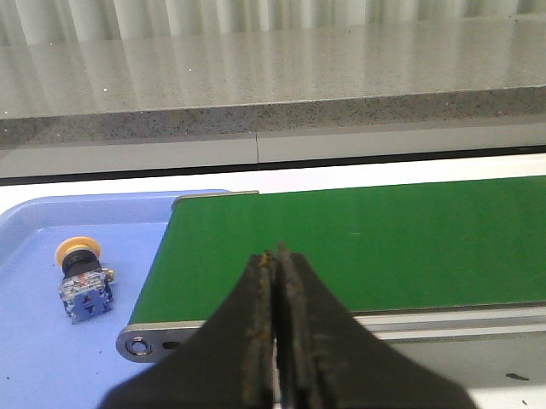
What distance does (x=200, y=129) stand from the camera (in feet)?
1.75

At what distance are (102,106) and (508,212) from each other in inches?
18.70

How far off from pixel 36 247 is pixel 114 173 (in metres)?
0.16

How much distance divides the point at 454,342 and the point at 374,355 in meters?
0.22

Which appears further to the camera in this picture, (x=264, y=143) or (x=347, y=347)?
(x=264, y=143)

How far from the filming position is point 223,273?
0.29 metres

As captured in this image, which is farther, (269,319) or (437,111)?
(437,111)

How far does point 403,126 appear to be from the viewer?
1.773ft

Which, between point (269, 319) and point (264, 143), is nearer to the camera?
point (269, 319)

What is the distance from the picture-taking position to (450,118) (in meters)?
0.54

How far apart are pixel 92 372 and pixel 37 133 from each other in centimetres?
34.8

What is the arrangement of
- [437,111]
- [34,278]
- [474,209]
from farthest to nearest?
[437,111] → [34,278] → [474,209]

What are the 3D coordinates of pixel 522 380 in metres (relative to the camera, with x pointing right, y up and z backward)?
(0.165, -0.129, -0.279)

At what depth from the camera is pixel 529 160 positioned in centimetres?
53.4

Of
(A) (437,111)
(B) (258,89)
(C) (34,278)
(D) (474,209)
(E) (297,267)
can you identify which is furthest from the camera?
(B) (258,89)

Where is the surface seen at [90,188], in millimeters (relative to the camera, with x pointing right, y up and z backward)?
(-235, -4, -541)

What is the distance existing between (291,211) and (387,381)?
0.945ft

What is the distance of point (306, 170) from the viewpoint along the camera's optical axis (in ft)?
1.81

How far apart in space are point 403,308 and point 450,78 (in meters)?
0.41

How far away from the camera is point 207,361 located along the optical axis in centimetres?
6.6

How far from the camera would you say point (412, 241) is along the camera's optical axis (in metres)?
0.30

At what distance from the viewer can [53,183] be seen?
0.56 metres

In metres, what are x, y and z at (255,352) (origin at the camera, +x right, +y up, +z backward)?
(-0.003, -0.028, -0.069)
